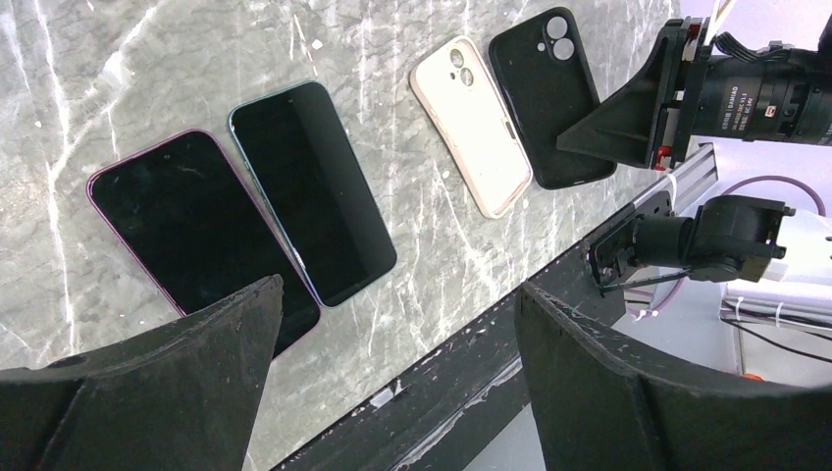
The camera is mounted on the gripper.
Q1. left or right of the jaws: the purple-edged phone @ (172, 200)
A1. left

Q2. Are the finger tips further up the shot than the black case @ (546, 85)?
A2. no

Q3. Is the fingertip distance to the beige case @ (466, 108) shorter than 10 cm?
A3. no

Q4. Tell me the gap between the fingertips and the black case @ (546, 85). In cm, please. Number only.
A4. 30.1

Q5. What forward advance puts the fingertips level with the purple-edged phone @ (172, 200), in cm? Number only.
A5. 8.4

